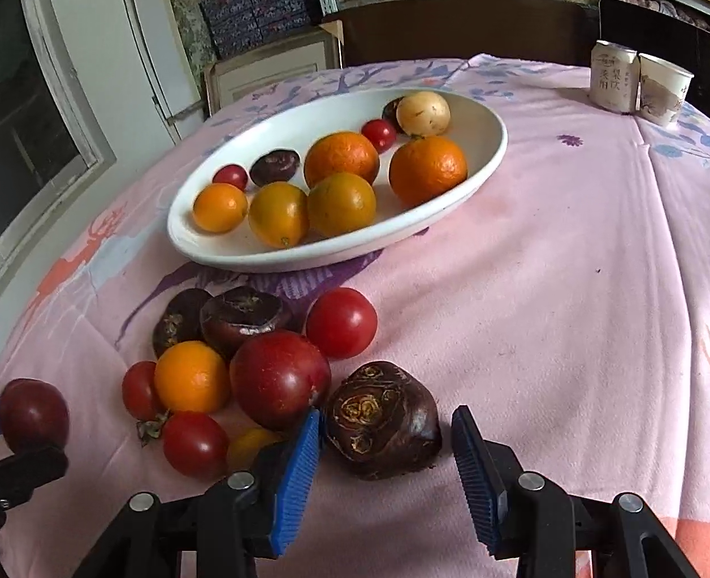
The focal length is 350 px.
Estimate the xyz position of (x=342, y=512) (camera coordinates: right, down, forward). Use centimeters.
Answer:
(-0.6, 7.9, 10.6)

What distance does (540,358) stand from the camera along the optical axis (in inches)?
5.04

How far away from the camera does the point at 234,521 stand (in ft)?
0.197

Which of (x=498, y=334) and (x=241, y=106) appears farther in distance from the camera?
(x=241, y=106)

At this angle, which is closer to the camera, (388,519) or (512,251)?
(388,519)

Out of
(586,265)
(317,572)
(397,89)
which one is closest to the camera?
(317,572)

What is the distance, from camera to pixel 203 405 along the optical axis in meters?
0.134

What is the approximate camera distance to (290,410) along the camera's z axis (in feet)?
0.379

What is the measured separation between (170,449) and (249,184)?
23.5 centimetres

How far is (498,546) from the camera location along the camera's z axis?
0.055 m

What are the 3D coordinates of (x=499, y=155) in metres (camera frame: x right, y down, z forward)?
(0.079, -0.078, 0.175)

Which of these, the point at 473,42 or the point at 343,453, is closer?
the point at 343,453

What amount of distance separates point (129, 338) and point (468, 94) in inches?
17.18

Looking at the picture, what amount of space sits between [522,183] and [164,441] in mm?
256

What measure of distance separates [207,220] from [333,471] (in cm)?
18.4

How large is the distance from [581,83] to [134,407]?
61.8 cm

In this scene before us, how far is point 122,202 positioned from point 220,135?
0.173 m

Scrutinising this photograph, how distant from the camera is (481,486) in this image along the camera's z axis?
7.3 centimetres

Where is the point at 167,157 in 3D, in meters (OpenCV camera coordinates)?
(-0.294, -0.210, 0.461)

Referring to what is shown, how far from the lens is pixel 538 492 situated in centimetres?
6.3

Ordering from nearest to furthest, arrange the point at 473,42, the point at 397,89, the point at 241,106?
the point at 397,89 < the point at 241,106 < the point at 473,42

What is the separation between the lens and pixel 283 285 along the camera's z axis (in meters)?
0.194

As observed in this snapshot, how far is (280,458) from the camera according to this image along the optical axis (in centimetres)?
8.6
